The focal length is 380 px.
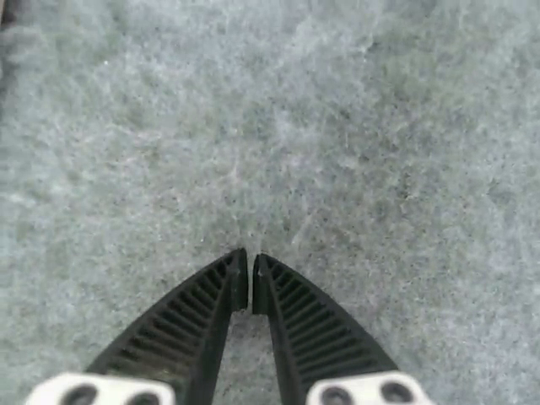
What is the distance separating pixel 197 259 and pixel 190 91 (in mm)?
55

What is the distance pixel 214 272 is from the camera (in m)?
0.11

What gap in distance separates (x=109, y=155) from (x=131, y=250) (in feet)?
0.10

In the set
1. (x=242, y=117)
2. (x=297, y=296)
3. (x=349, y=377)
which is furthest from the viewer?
(x=242, y=117)

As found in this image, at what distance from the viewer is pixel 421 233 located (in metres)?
0.14

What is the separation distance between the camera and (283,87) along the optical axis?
0.421 ft

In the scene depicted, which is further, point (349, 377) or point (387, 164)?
point (387, 164)

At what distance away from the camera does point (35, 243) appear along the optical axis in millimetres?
119

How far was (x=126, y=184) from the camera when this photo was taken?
4.81 inches

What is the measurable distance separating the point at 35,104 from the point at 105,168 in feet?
0.09

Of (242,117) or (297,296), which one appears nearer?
(297,296)

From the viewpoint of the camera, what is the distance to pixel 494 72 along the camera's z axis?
0.14 metres

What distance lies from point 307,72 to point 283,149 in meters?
0.03

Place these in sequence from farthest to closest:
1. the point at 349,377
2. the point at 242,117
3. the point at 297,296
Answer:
the point at 242,117 > the point at 297,296 > the point at 349,377

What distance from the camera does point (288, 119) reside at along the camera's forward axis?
0.13 metres

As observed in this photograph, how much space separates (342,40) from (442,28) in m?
0.04

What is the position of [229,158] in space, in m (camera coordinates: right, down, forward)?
(-0.012, -0.013, 0.126)

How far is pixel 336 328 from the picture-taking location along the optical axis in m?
0.09

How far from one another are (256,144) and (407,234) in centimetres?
6.2

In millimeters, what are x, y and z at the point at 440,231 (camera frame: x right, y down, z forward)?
(62, 12, 138)

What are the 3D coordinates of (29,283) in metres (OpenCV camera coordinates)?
(-0.073, 0.026, 0.119)

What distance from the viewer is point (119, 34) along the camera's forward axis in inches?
4.76

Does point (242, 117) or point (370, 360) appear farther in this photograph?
point (242, 117)
